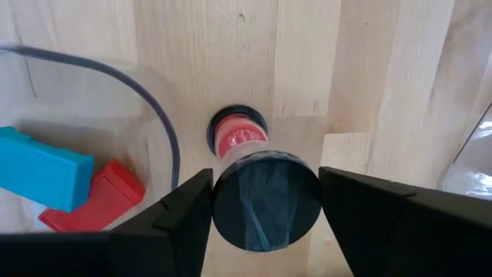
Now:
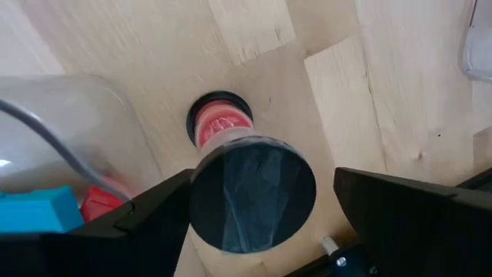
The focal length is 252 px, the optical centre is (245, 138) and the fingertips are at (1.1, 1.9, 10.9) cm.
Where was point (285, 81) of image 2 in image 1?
[304, 144]
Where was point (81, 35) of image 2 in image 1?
[166, 41]
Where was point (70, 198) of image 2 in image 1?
[90, 167]
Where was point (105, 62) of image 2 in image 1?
[173, 69]
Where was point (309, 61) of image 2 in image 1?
[328, 137]
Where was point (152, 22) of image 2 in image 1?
[225, 56]
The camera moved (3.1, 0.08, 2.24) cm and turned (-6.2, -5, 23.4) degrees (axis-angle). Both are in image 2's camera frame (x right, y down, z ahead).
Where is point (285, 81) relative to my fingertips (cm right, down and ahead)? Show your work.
In image 1: (304, 144)
Lens distortion: small
Corrected for the turn = (304, 144) rotated by (6.2, 5, -23.4) degrees = (320, 88)
Shift in x = 320 - 285 = 35 px
Pixels from centre = 320 - 245 = 75 px
Depth = (focal length * move right - pixels from centre * move ahead) / shift = (252 * 3.1 - 75 * 2.24) / 35 = (781.2 - 168) / 35 = 613.2 / 35 = 17.5 cm
Right of the camera = (x - centre x) * depth / focal length = (285 - 245) * 17.5 / 252 = 2.8 cm
Down from the camera = (y - centre y) * depth / focal length = (81 - 138) * 17.5 / 252 = -4.0 cm
From the fingertips = (right, down, depth) - fingertips = (2.8, -4.0, 17.5) - (1.1, 1.9, 10.9) = (1.7, -5.9, 6.6) cm
Would the fingertips close on that exact spot? no
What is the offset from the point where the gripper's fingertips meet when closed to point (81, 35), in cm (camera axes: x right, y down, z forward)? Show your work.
In image 1: (166, 41)
Lens distortion: small
Corrected for the turn = (166, 41) rotated by (6.2, 5, -23.4) degrees = (149, 49)
Shift in x = 149 - 81 = 68 px
Pixels from centre = 149 - 245 = -96 px
Depth = (focal length * move right - pixels from centre * move ahead) / shift = (252 * 3.1 - (-96) * 2.24) / 68 = (781.2 - (-215.04)) / 68 = 996.24 / 68 = 14.7 cm
Right of the camera ~ -9.7 cm
Down from the camera ~ -6.1 cm
From the fingertips = (right, down, depth) - fingertips = (-9.7, -6.1, 14.7) - (1.1, 1.9, 10.9) = (-10.8, -8.0, 3.8) cm
Would the fingertips close on that exact spot? no
